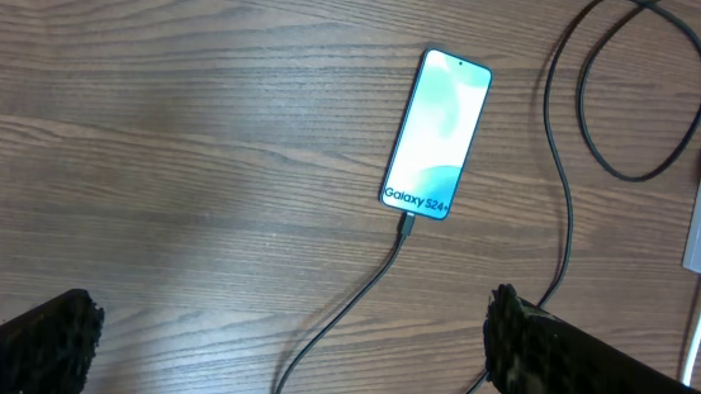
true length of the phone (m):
0.156
